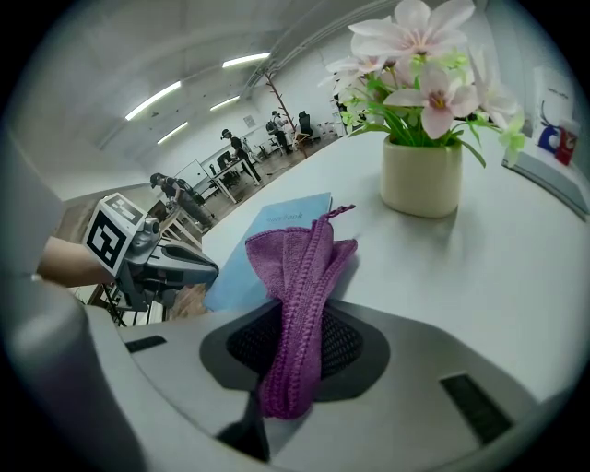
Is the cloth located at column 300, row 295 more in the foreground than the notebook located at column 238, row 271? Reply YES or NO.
YES
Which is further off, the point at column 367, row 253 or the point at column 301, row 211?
The point at column 301, row 211.
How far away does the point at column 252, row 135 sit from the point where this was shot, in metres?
It's about 4.941 meters away.
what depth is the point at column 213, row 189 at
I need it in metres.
It's roughly 4.845 meters from the lens.
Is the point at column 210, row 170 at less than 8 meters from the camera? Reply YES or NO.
YES
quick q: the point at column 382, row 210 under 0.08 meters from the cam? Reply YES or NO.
NO
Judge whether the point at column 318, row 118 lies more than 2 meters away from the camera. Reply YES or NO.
YES
